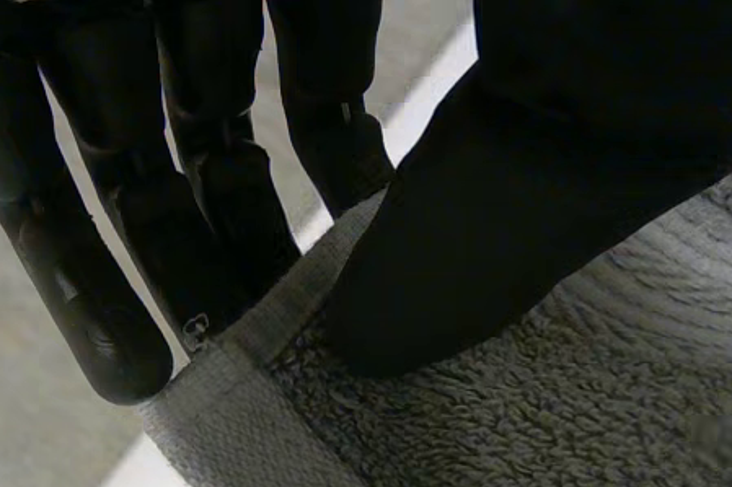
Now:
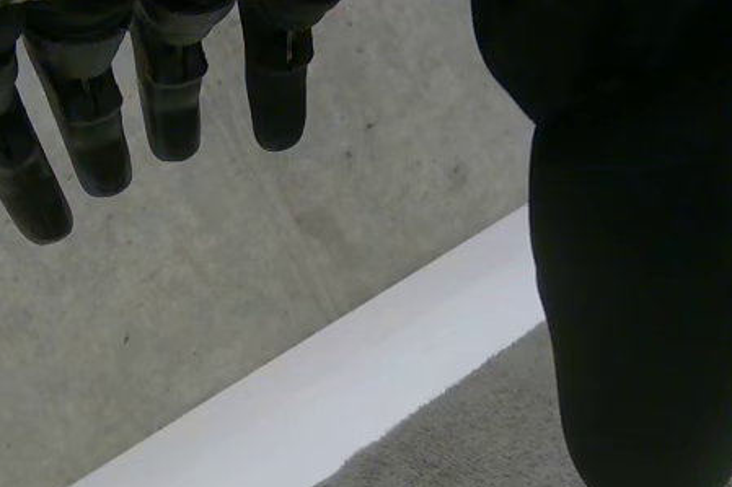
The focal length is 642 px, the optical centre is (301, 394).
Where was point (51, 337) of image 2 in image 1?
[39, 307]
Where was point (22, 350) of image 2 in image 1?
[13, 332]
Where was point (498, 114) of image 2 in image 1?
out of view
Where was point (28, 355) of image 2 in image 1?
[23, 335]
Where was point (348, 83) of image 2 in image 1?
out of view
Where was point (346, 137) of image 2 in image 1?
out of view
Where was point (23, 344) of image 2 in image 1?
[12, 324]
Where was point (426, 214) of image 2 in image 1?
[396, 21]
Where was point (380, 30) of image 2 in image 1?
out of view
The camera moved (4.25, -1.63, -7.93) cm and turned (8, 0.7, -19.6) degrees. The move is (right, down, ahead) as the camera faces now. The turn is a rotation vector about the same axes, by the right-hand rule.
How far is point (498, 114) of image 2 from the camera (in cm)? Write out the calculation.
Match in image 1: out of view, so can't triangulate
Estimated depth ≈ 75.1 cm
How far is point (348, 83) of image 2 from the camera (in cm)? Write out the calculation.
Match in image 1: out of view, so can't triangulate
Estimated depth ≈ 68.8 cm
